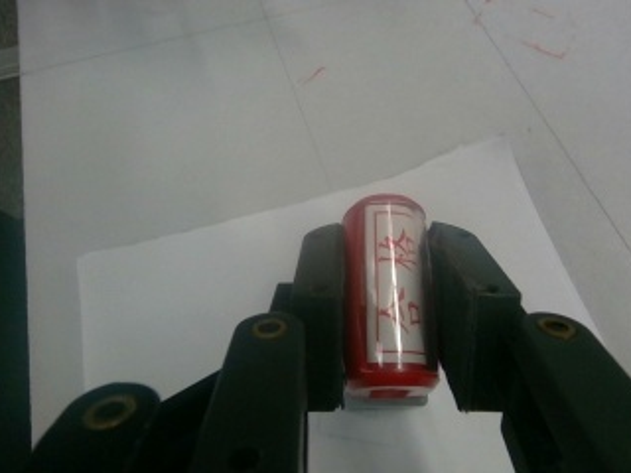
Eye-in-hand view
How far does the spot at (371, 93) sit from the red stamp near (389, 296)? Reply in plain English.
The distance from the red stamp near (389, 296) to the spot at (371, 93) is 11.6 cm.
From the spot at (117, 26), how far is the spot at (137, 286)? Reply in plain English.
The segment joining the spot at (117, 26) and the spot at (137, 286) has a length of 12.6 cm.
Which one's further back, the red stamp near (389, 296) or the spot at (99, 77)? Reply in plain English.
In this photo, of the red stamp near (389, 296) and the spot at (99, 77), the more distant one is the spot at (99, 77).
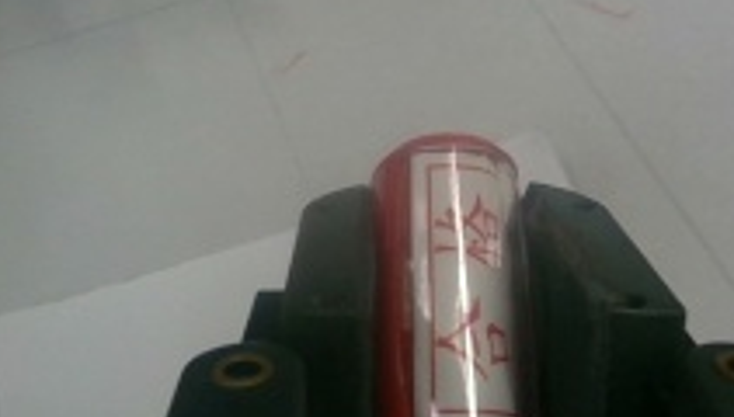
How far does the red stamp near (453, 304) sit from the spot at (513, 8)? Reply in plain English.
The distance from the spot at (513, 8) to the red stamp near (453, 304) is 18.2 cm.
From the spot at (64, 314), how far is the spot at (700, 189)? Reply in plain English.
The segment joining the spot at (64, 314) and the spot at (700, 189) has a length of 17.3 cm.
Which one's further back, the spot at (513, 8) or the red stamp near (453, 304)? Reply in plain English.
In this photo, of the spot at (513, 8) and the red stamp near (453, 304), the more distant one is the spot at (513, 8).
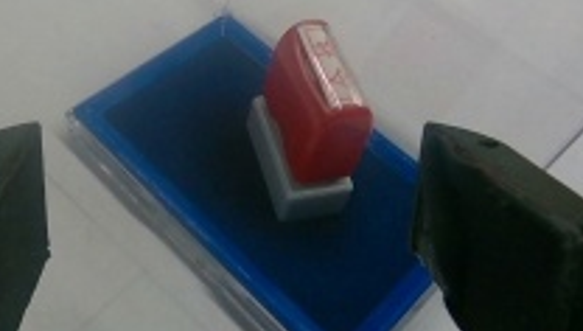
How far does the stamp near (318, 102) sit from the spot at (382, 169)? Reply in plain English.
The distance from the spot at (382, 169) to the stamp near (318, 102) is 6.4 cm.
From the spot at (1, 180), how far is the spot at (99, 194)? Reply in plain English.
The segment joining the spot at (1, 180) and the spot at (99, 194) has a length of 14.9 cm.
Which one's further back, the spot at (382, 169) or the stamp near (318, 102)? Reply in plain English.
In this photo, of the spot at (382, 169) and the stamp near (318, 102), the more distant one is the spot at (382, 169).
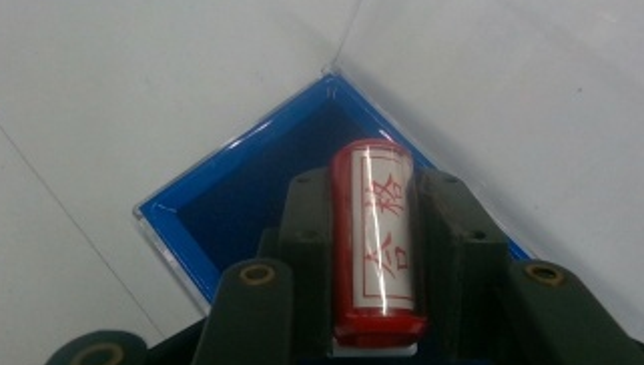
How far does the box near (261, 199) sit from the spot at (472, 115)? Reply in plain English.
The distance from the spot at (472, 115) to the box near (261, 199) is 9.0 cm.
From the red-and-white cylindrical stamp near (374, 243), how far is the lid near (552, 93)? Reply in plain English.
The segment joining the red-and-white cylindrical stamp near (374, 243) and the lid near (552, 93) has a length of 13.4 cm.
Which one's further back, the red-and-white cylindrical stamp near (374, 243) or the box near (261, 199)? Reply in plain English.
In this photo, of the red-and-white cylindrical stamp near (374, 243) and the box near (261, 199), the more distant one is the box.
